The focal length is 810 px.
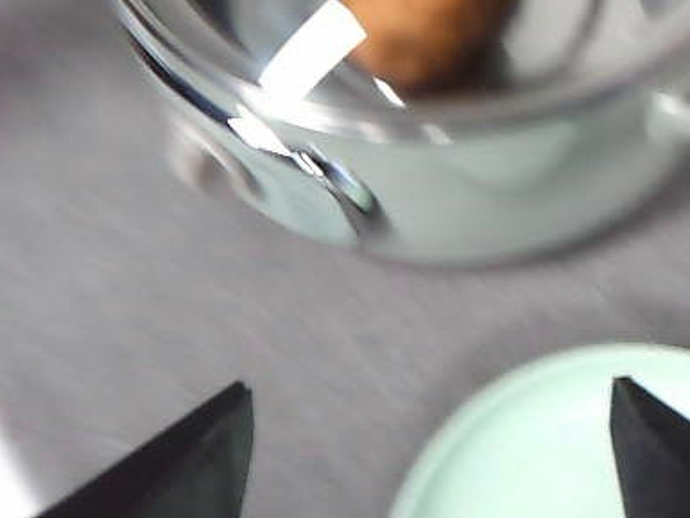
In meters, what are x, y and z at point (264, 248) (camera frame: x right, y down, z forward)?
(-0.036, -0.005, 0.374)

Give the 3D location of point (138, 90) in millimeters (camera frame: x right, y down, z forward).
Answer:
(-101, -84, 410)

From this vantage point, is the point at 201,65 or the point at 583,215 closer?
the point at 201,65

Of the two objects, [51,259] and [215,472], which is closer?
[215,472]

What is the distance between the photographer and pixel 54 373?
375mm

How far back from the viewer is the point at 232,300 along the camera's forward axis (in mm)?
370

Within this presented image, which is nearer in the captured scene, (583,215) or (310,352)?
(583,215)

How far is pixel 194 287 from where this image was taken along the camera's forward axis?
0.38 metres

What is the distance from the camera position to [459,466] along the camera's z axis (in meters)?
0.31

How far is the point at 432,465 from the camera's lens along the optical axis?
1.005ft

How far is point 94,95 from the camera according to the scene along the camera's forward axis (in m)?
0.41

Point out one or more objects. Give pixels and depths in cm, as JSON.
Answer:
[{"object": "sage-green steamer", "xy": [450, 146], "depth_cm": 23.5}, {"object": "pale green plate", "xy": [558, 517], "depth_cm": 31.4}]

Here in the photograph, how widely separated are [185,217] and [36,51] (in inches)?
4.97

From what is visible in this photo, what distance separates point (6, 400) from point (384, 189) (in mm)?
211

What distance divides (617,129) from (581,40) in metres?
0.11

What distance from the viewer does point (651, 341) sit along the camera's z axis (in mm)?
331

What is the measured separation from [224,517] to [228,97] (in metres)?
0.16

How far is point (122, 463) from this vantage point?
0.10 meters
